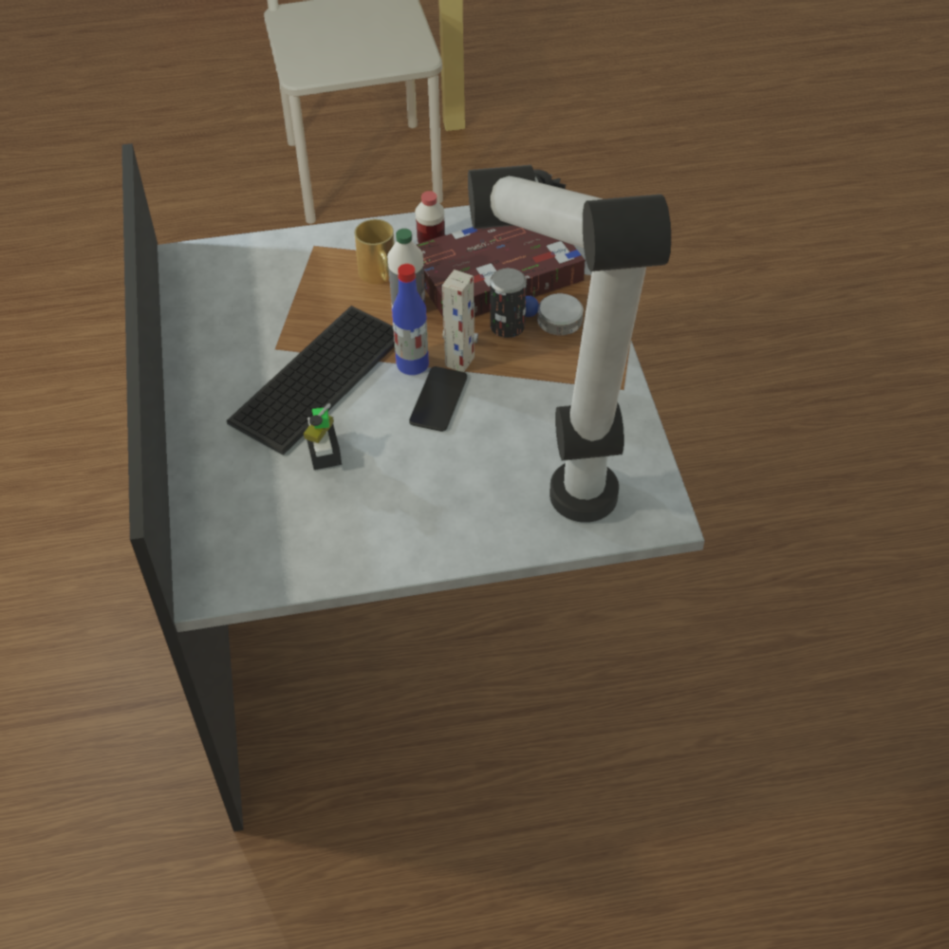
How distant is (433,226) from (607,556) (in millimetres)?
806

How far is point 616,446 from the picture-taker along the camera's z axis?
2.077 m

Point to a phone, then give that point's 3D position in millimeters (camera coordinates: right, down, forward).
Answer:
(437, 399), at (-66, -136, 2373)

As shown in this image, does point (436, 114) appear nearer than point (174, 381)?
No

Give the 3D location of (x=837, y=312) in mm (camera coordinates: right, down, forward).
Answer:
(986, -440, 3584)

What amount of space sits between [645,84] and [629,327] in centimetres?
269.9

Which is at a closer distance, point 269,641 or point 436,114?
point 269,641

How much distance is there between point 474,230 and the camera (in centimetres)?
259.6

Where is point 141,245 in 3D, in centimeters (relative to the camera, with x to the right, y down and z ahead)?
(-60.4, -41.6, 239.5)

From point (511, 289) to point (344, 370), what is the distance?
1.107ft

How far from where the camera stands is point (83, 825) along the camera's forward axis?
2663 mm

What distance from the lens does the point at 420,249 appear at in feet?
8.404

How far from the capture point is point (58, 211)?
3.893 m

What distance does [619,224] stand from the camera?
161.6 cm

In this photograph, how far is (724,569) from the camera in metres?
3.046

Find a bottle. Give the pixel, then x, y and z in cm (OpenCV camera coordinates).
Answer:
[410,325], at (-11.3, -26.3, 232.3)

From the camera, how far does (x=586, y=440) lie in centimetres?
206.5

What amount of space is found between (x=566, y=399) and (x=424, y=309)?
0.301 metres

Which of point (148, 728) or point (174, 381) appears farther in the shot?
point (148, 728)
